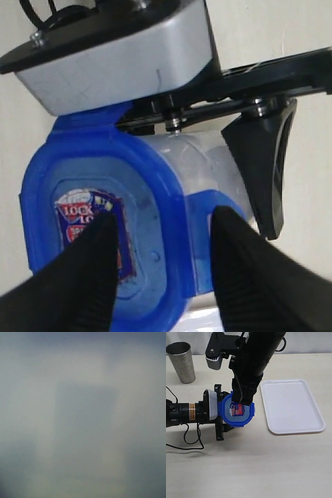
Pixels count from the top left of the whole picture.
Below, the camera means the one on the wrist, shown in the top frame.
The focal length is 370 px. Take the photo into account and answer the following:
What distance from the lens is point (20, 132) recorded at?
0.300 m

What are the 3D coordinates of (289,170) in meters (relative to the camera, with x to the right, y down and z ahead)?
(0.104, 0.004, 0.323)

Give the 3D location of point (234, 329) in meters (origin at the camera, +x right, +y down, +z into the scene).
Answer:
(0.016, 0.039, 0.094)

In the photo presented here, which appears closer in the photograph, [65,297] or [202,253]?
[65,297]

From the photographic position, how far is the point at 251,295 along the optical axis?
0.077 meters

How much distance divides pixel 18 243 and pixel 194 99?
223 millimetres

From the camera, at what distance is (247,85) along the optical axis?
14.2cm

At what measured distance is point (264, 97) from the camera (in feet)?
0.473

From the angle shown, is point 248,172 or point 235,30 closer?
point 248,172

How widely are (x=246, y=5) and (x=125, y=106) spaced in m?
0.218

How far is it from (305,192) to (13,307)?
29.7cm

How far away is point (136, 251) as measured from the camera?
141 millimetres

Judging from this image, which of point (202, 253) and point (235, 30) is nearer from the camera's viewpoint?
point (202, 253)

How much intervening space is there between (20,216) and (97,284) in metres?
0.240

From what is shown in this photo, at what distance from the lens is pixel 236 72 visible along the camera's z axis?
5.65 inches

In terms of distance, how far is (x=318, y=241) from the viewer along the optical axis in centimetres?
32.7

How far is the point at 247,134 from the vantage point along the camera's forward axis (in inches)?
5.90
